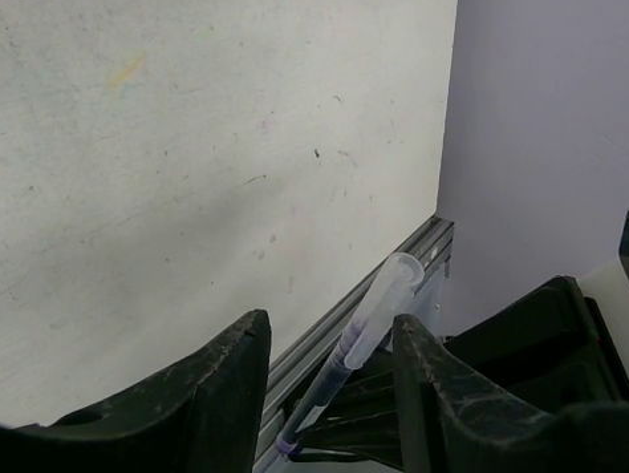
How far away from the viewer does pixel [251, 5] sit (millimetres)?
About 299 mm
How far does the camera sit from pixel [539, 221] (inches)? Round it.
About 25 in
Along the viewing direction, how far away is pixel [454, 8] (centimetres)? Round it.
About 55 cm
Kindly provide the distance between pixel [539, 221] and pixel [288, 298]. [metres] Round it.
About 0.39 m
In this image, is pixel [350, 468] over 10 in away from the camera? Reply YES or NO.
YES
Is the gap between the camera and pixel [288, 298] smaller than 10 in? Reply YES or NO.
NO
